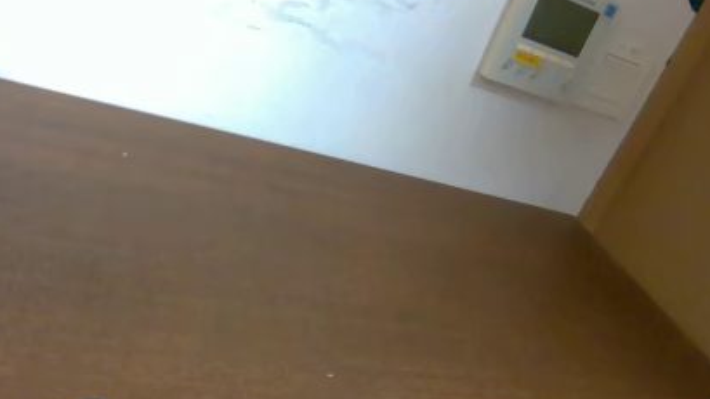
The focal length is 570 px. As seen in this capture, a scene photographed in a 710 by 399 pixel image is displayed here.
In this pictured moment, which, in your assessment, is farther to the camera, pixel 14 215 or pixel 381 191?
pixel 381 191

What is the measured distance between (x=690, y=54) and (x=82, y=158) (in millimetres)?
673

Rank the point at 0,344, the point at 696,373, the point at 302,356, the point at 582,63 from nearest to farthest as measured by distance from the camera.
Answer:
the point at 0,344, the point at 302,356, the point at 696,373, the point at 582,63

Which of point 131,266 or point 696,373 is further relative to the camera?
point 696,373

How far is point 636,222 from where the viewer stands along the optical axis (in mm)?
683

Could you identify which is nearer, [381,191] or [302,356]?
[302,356]

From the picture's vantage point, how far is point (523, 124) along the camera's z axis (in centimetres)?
68.9

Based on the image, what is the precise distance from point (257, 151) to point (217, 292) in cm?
24.5

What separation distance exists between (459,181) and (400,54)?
0.19 m

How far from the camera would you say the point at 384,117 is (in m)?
0.65

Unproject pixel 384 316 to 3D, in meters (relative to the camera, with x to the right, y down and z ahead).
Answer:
(0.023, 0.089, 0.425)

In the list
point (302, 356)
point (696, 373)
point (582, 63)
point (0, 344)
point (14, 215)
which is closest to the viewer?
point (0, 344)

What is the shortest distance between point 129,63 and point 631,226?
1.982 feet

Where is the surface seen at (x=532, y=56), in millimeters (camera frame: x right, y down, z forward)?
(203, -163, 638)

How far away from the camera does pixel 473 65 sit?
637mm

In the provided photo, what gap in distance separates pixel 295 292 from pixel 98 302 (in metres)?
0.13

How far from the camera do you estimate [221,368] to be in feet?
1.08

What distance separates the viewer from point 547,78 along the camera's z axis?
0.66m

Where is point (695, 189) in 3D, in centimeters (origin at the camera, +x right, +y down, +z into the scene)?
(38.6, -1.1, 61.2)

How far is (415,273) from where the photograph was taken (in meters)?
0.50

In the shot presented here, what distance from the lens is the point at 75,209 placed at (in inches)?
16.33

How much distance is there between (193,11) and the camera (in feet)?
1.82

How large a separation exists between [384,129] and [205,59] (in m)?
0.21
